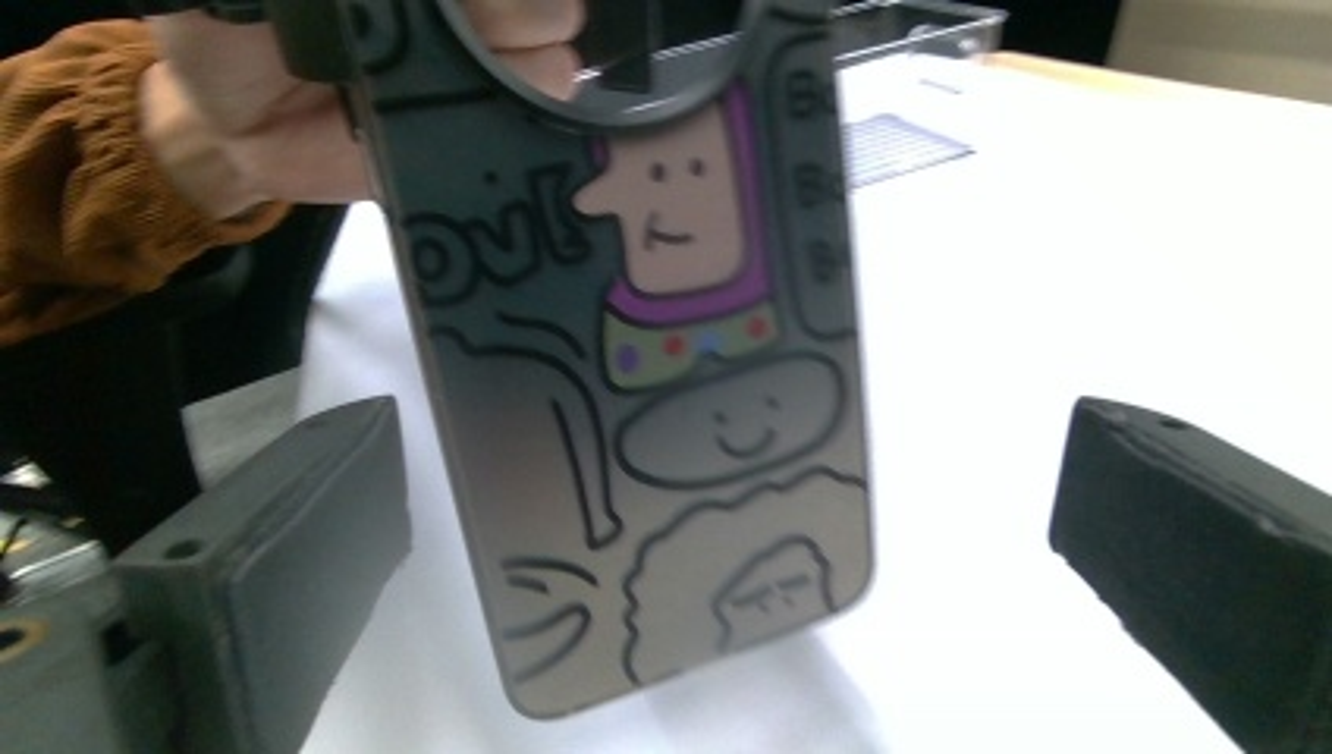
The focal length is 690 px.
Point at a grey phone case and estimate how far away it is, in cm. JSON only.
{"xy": [623, 243], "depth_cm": 9.4}
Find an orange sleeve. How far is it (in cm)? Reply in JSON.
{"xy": [105, 196], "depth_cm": 23.7}
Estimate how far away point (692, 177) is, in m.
0.094
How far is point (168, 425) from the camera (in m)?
0.497
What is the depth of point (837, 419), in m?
0.111
